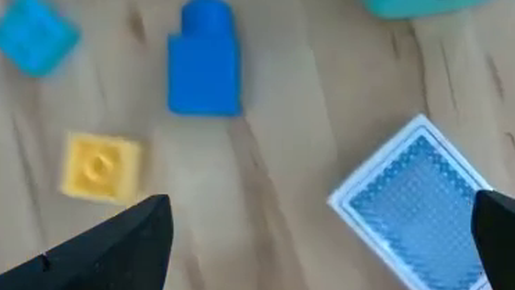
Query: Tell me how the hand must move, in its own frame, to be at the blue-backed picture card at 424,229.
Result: 2.2 inches right; 2.6 inches down; 4.0 inches forward
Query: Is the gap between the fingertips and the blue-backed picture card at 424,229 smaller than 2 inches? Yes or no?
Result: no
